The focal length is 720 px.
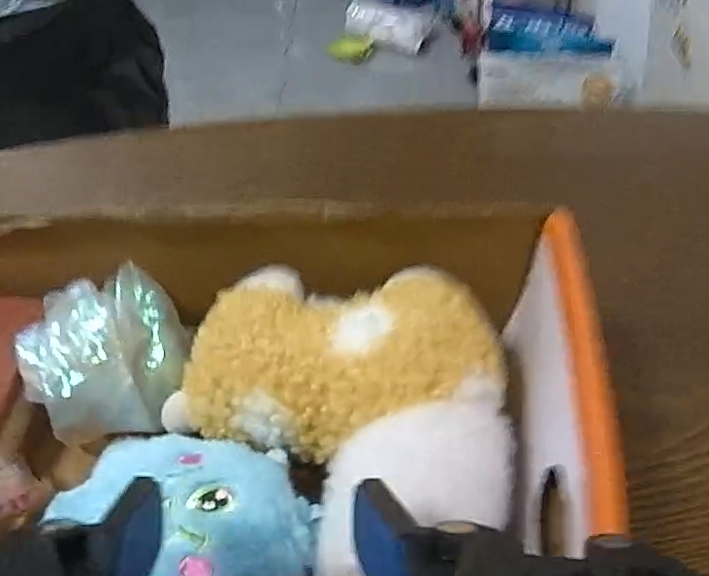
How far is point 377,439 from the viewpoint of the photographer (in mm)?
193

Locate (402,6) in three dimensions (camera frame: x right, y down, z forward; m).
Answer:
(0.179, -0.936, 2.280)

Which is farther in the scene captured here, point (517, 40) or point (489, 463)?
point (517, 40)

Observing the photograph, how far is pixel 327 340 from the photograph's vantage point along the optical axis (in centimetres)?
21.6

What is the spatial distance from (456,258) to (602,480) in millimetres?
96

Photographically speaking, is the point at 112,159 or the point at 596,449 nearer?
the point at 596,449

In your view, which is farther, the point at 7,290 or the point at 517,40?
the point at 517,40

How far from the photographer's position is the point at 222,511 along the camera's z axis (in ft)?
0.604

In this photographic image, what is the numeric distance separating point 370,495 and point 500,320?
141mm

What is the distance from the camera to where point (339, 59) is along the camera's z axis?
2074mm

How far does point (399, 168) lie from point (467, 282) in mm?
140

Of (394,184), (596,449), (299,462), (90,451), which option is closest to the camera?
(596,449)

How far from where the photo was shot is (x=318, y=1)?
2407 mm

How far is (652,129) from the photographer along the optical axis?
38.7 centimetres

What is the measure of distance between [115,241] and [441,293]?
4.58 inches

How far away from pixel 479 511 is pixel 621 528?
41 millimetres

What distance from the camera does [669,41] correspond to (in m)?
1.132

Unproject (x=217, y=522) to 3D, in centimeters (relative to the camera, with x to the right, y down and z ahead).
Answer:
(-3.5, 6.2, 18.1)

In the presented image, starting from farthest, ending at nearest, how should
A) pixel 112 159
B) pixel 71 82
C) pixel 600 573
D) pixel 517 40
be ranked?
pixel 517 40 > pixel 71 82 > pixel 112 159 > pixel 600 573

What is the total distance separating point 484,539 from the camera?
0.094 m

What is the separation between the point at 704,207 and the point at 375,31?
189.3 centimetres

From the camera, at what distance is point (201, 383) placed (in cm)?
22.1

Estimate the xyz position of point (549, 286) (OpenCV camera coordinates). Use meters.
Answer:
(0.061, -0.001, 0.220)
